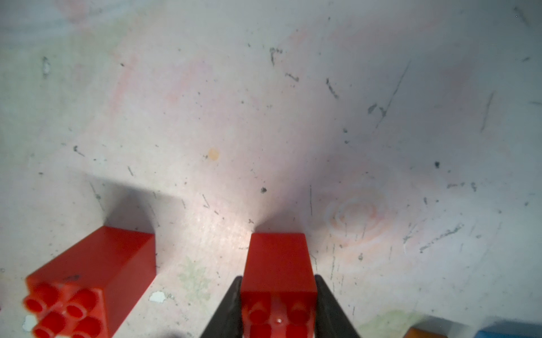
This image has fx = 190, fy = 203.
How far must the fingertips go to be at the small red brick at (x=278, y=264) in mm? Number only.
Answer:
11
